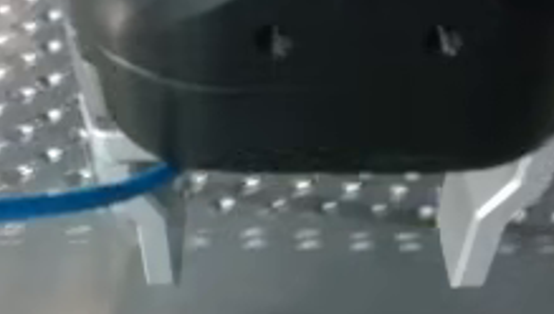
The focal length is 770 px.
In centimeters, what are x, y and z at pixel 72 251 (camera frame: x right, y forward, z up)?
(-6.5, 24.1, -3.0)

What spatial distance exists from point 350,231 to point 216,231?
0.051 meters

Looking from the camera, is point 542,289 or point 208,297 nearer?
point 208,297

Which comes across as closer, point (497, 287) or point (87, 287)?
point (87, 287)

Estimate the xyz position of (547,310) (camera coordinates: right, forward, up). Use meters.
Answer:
(0.098, 0.277, -0.055)

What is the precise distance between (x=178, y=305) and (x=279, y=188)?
6.7 cm

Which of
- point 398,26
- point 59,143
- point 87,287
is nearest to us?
point 398,26

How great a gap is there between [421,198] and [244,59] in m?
0.226

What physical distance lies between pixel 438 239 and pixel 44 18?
183 millimetres

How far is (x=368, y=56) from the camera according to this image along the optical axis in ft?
0.282

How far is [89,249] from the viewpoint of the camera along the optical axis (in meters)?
0.244

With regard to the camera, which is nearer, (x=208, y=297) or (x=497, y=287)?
(x=208, y=297)

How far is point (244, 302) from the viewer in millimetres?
245

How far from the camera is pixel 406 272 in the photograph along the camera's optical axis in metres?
0.273

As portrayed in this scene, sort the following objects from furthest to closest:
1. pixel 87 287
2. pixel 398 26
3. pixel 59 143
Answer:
pixel 59 143, pixel 87 287, pixel 398 26

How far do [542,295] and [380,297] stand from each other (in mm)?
65

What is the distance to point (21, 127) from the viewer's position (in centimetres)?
27.4

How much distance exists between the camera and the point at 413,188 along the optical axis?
305 millimetres

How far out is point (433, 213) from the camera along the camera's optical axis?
297mm

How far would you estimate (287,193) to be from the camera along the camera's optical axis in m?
0.284

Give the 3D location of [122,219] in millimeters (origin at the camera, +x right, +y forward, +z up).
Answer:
(-52, 257, -21)

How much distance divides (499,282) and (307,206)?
75mm

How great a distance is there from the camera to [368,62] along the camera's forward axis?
0.284 feet
